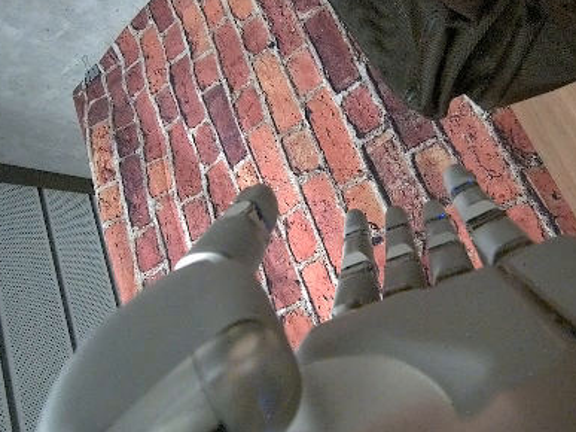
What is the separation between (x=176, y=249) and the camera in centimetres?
76.9

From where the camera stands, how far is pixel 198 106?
0.82 meters

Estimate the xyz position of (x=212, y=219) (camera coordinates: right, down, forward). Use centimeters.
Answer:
(-15.1, 0.7, 74.3)

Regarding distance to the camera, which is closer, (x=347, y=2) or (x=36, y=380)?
(x=347, y=2)

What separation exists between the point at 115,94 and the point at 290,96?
55.6 centimetres

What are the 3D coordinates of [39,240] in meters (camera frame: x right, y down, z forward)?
(-0.931, 0.086, 1.494)

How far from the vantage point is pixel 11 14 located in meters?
1.03

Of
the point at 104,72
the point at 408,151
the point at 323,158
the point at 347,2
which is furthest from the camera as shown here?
the point at 104,72

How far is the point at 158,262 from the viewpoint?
779 mm

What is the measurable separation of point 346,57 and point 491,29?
0.47 metres

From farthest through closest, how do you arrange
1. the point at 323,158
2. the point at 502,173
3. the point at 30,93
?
1. the point at 30,93
2. the point at 323,158
3. the point at 502,173

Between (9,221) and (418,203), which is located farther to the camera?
(9,221)

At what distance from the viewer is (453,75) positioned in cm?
22.3

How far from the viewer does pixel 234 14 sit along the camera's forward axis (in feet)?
2.65

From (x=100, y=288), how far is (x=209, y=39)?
1.15m

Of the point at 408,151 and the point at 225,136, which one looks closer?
the point at 408,151

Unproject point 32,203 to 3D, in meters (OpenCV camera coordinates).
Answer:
(-0.987, -0.048, 1.542)

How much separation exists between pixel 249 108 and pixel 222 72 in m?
0.12

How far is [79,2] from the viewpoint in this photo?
1.05 metres

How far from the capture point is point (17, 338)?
1.29 m

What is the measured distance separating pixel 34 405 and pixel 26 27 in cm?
104.9

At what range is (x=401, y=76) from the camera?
26.9cm

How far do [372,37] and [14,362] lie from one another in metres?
1.46
